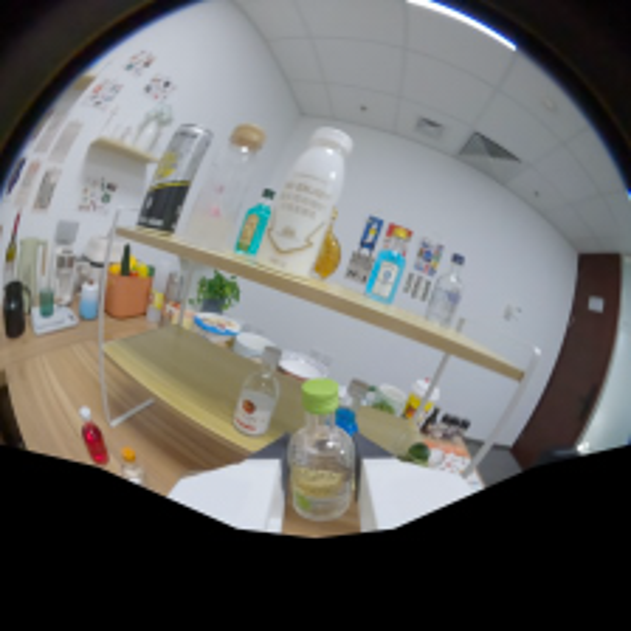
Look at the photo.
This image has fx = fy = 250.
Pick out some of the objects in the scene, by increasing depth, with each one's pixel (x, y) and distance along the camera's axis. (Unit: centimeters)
1. white plastic bottle: [300, 221]; 18.8 cm
2. clear glass bottle: [212, 221]; 21.1 cm
3. black beverage can: [161, 207]; 21.6 cm
4. clear glass bottle: [257, 398]; 22.1 cm
5. clear glass bottle: [449, 288]; 27.0 cm
6. small teal bottle: [387, 271]; 28.0 cm
7. clear glass bottle: [328, 257]; 30.3 cm
8. small teal bottle: [257, 218]; 31.0 cm
9. orange utensil holder: [125, 297]; 61.4 cm

